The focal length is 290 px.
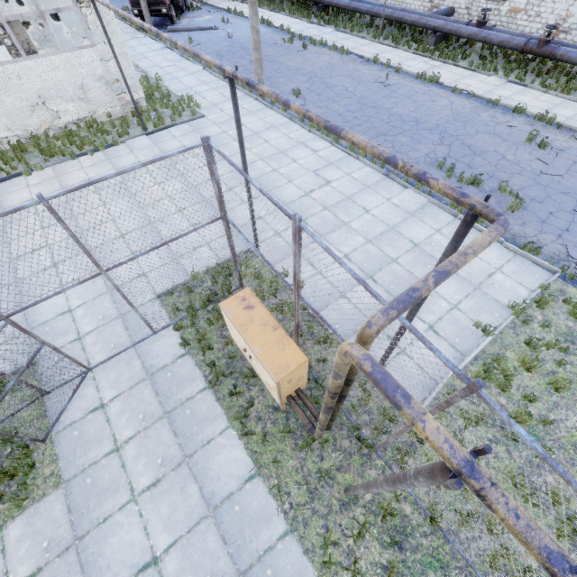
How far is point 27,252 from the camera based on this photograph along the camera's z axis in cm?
887

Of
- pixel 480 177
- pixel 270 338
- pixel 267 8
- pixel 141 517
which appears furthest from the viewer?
pixel 267 8

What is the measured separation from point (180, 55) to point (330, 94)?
38.9 ft

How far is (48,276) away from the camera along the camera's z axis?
8.32m

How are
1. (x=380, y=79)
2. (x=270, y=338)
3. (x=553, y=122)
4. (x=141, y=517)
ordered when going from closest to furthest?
(x=270, y=338), (x=141, y=517), (x=553, y=122), (x=380, y=79)

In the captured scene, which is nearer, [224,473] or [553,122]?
[224,473]

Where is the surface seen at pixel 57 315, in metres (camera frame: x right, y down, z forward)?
(-6.02, 0.72, 7.51)

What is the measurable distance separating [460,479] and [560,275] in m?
9.25

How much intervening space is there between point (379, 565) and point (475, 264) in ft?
24.1

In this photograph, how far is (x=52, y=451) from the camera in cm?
564

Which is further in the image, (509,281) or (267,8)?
(267,8)

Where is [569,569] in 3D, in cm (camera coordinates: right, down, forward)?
(122, 122, 125)

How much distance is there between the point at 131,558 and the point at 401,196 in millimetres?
11337

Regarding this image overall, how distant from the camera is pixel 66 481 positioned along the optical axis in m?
5.34

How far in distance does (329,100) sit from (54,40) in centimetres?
1204

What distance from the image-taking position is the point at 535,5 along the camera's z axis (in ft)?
59.5

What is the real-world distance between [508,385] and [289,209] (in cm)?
756

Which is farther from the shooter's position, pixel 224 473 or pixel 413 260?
pixel 413 260

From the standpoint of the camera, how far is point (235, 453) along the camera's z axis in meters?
5.55

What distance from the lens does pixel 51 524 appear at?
4980 mm

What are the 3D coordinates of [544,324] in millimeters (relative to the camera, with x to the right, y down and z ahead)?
(6098, 850, 6883)

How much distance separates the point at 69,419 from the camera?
236 inches

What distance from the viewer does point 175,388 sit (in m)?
6.32
